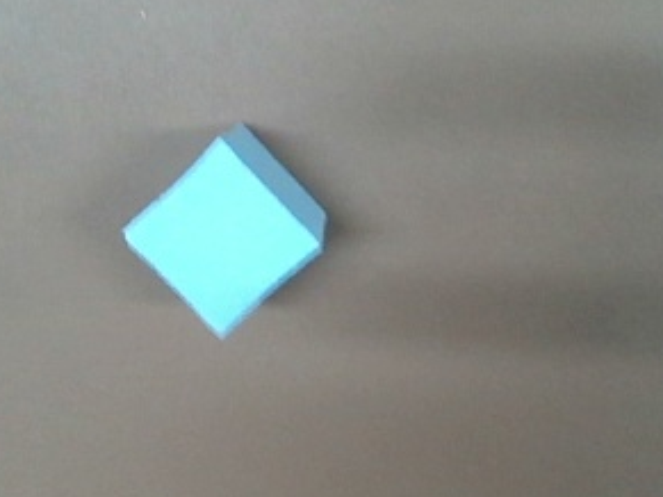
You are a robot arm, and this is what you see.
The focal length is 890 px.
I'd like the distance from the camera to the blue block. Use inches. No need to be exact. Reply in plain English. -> Roughly 14 inches from the viewpoint.
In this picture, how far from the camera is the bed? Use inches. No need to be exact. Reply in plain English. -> This image doesn't seem to have a bed in it.
